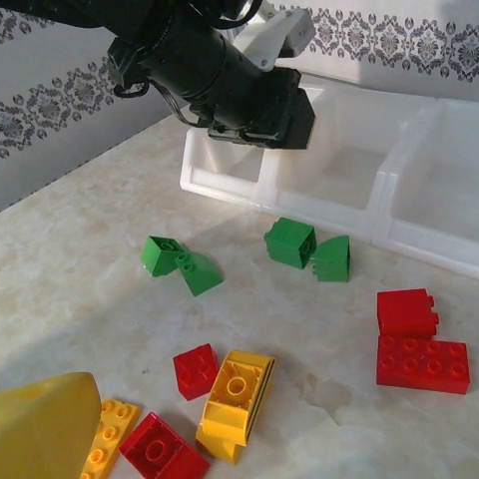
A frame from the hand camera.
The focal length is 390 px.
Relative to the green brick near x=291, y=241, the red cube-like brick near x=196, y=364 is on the left in the image.
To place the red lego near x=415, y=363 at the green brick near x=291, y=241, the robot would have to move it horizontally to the left in the image.
